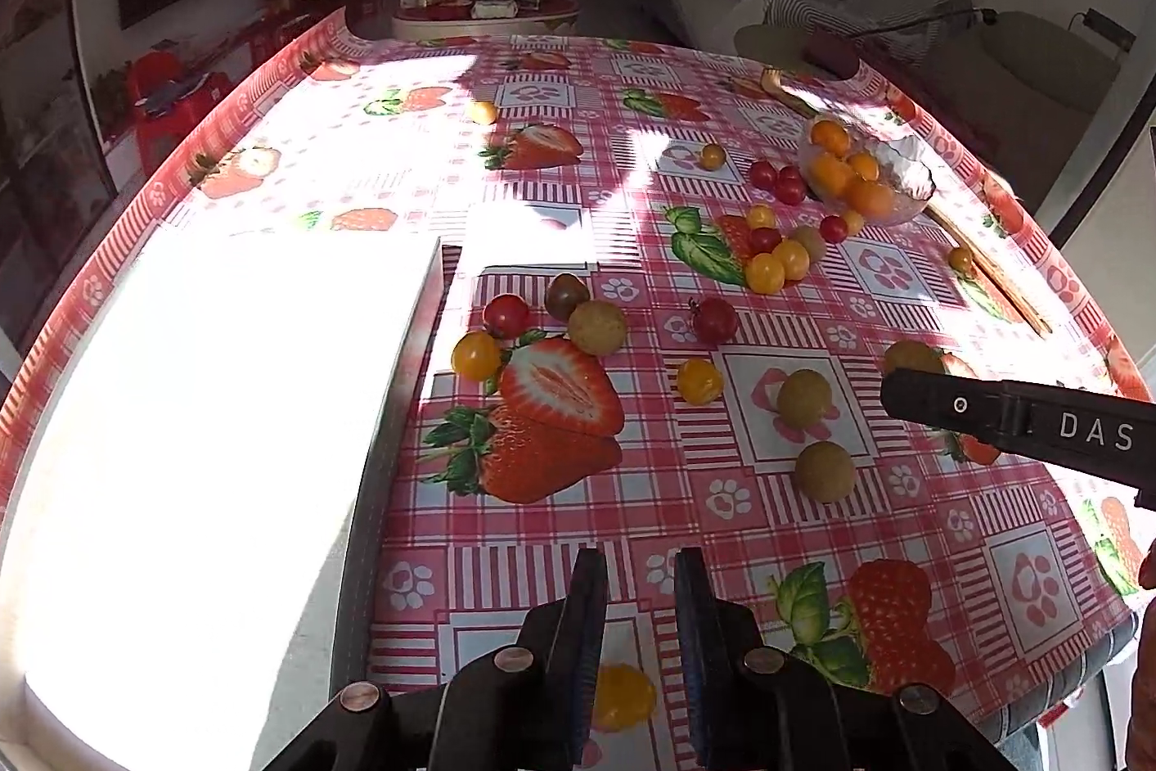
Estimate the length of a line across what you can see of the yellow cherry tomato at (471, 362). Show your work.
Physical size ≈ 2.1 cm
Endpoints: (459, 374), (494, 340)
Size in pixels = √((494 − 459)² + (374 − 340)²) = 49 px
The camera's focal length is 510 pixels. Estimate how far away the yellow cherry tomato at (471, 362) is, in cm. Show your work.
Depth = focal length × physical size ÷ size in pixels = 510 × 2.1 ÷ 49 = 21.9 cm
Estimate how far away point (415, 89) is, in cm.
38.3
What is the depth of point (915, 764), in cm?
5.1
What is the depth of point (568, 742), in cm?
6.5
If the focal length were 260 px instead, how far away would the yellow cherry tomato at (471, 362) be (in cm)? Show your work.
Depth = focal length × physical size ÷ size in pixels = 260 × 2.1 ÷ 49 = 11.1 cm
